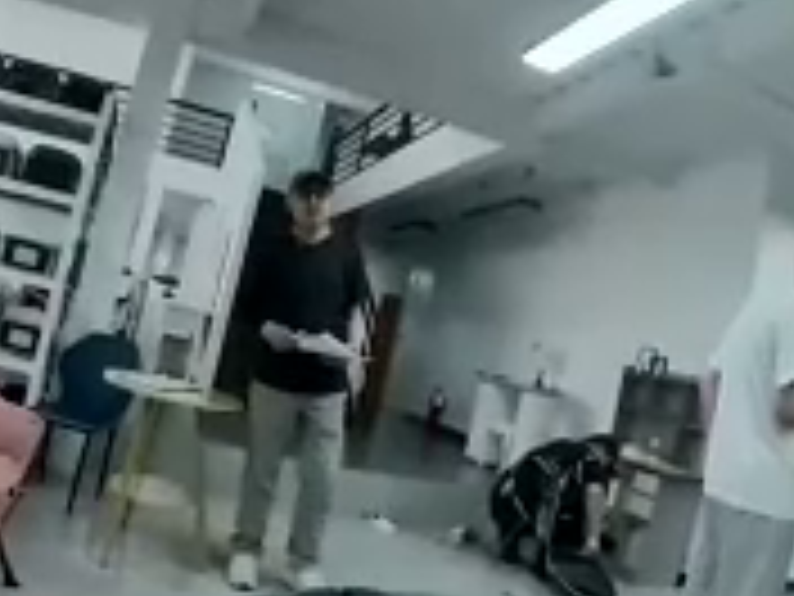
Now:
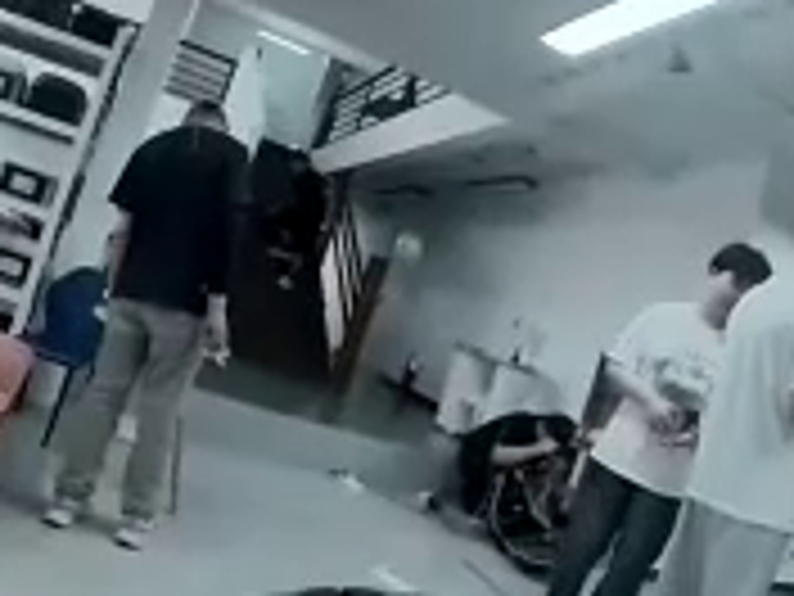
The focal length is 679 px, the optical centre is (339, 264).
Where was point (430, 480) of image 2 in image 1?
[464, 514]
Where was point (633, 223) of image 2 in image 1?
[641, 233]
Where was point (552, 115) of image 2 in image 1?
[544, 133]
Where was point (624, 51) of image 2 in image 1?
[607, 61]
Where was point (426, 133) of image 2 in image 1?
[426, 166]
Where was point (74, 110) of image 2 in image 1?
[69, 178]
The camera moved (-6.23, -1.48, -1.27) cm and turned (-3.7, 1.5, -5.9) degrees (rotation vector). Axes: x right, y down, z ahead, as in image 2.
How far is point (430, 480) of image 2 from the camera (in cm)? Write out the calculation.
Match in image 1: (464, 514)
Lens distortion: too large to triangulate
Depth ≈ 434.2 cm
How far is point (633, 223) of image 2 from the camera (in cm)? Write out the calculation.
Match in image 1: (641, 233)
Lens distortion: too large to triangulate
Depth ≈ 461.7 cm
